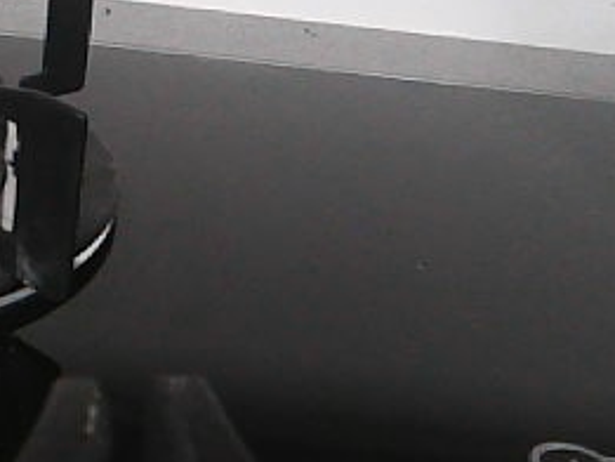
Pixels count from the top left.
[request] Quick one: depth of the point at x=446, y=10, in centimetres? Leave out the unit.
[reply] 60.8
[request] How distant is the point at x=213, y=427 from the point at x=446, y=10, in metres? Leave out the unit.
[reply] 0.533
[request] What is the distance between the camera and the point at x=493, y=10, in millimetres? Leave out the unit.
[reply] 611
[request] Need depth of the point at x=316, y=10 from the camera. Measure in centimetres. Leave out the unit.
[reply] 59.8
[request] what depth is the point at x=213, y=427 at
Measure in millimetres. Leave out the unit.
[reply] 97
